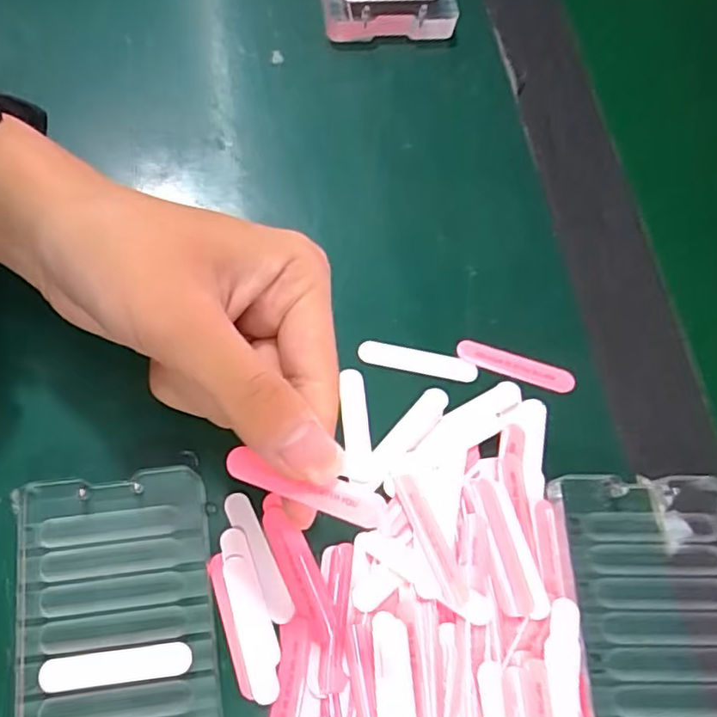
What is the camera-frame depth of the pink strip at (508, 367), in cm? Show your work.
Edges: (456, 348), (575, 386)
Physical size across the view ≈ 5.4 cm
Apparent size = √((575 − 456)² + (386 − 348)²) = 125 px
Focal length ≈ 600 px
Distance from the camera = focal length × physical size / apparent size = 600 × 5.4 / 125 = 25.9 cm
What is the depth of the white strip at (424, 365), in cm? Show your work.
Edges: (357, 350), (478, 373)
Physical size across the view ≈ 5.3 cm
Apparent size = √((478 − 357)² + (373 − 350)²) = 123 px
Distance from the camera = focal length × physical size / apparent size = 600 × 5.3 / 123 = 25.9 cm
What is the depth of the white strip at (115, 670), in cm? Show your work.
Edges: (37, 679), (193, 658)
Physical size across the view ≈ 5.3 cm
Apparent size = √((193 − 37)² + (679 − 658)²) = 157 px
Distance from the camera = focal length × physical size / apparent size = 600 × 5.3 / 157 = 20.3 cm
